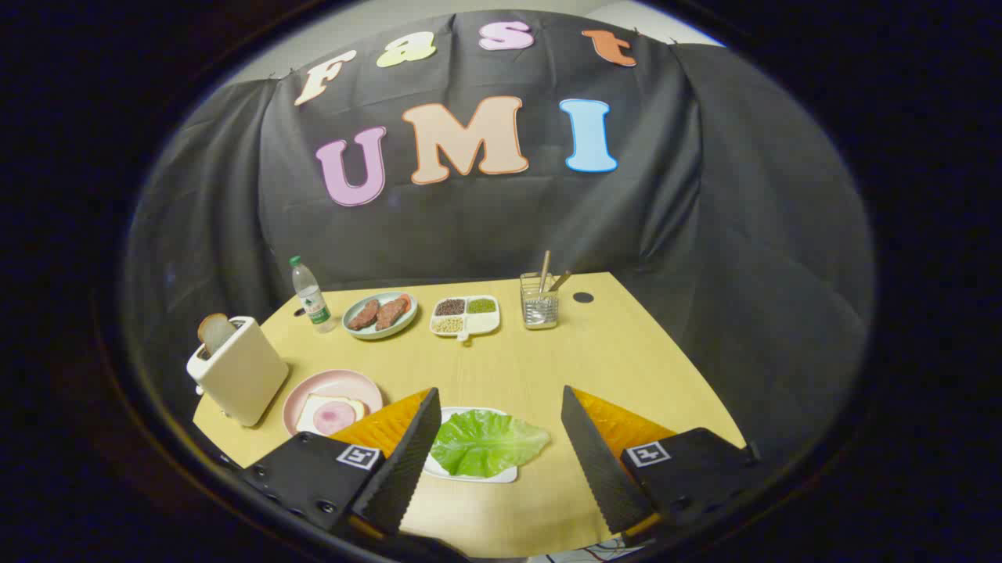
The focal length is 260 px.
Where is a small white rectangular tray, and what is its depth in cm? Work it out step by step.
Pixel: (481, 323)
Edges: (430, 320), (500, 316)
Span in the image = sqrt((500 - 430)**2 + (320 - 316)**2) = 70 px
Physical span ~ 16.6 cm
Distance = focal length * physical span / span in the image = 260 * 16.6 / 70 = 61.7 cm
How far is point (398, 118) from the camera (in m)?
0.564
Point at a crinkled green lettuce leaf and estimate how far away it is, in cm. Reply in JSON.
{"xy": [488, 442], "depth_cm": 29.6}
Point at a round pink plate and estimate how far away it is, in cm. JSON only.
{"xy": [335, 381], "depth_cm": 38.2}
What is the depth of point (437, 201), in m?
0.732
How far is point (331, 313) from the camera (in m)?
0.653
